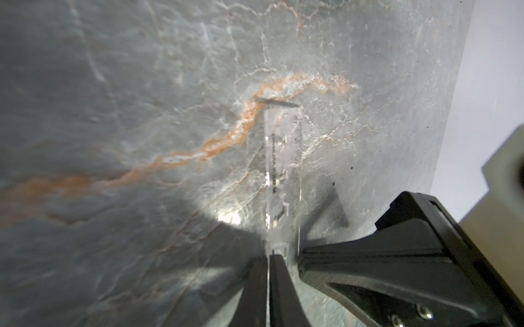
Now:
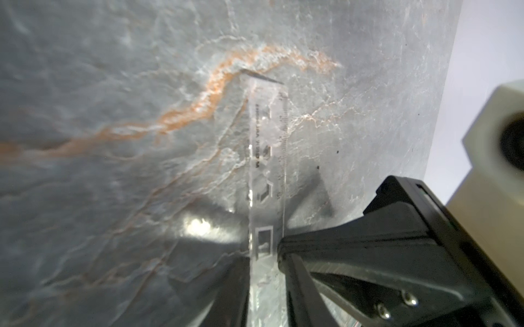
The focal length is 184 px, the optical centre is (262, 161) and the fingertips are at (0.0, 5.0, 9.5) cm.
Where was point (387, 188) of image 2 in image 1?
[401, 204]
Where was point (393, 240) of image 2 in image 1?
[410, 256]
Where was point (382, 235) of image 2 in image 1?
[399, 251]
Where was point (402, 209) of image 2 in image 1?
[417, 226]
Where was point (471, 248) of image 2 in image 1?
[484, 267]
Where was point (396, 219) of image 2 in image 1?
[412, 236]
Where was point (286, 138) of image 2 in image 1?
[306, 157]
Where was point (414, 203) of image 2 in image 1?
[428, 220]
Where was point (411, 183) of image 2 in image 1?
[425, 199]
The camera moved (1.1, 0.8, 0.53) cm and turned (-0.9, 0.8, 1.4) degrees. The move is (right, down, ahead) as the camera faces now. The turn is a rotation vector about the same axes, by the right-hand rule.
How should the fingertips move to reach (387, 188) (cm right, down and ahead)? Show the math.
Same point in image 1: (401, 204)
Lens distortion: small
With the camera's turn undone = (401, 204) rotated by (0.9, -0.8, -1.4) degrees = (398, 197)
Parallax in x = 398 − 387 = 11 px
Pixels from centre = 398 − 262 = 136 px
Depth = (focal length × move right − pixels from centre × move ahead) ÷ parallax = (184 × 1.1 − 136 × 0.53) ÷ 11 = (202.4 − 72.08) ÷ 11 = 130.32 ÷ 11 = 11.8 cm
Right of the camera = (x − centre x) × depth ÷ focal length = (387 − 262) × 11.8 ÷ 184 = 8.0 cm
Down from the camera = (y − centre y) × depth ÷ focal length = (188 − 161) × 11.8 ÷ 184 = 1.7 cm
Offset = (right, down, depth) − fingertips = (8.0, 1.7, 11.8) − (0.0, 5.0, 9.5) = (8.0, -3.3, 2.3) cm
Between the fingers? no
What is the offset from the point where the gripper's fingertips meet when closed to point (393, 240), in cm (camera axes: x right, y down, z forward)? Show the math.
Same point in image 1: (410, 256)
Lens distortion: small
With the camera's turn undone = (410, 256) rotated by (0.9, -0.8, -1.4) degrees = (407, 248)
Parallax in x = 407 − 393 = 14 px
Pixels from centre = 407 − 262 = 145 px
Depth = (focal length × move right − pixels from centre × move ahead) ÷ parallax = (184 × 1.1 − 145 × 0.53) ÷ 14 = (202.4 − 76.85) ÷ 14 = 125.55 ÷ 14 = 9.0 cm
Right of the camera ≈ 6.3 cm
Down from the camera ≈ 3.6 cm
Offset = (right, down, depth) − fingertips = (6.3, 3.6, 9.0) − (0.0, 5.0, 9.5) = (6.3, -1.4, -0.5) cm
Between the fingers? no
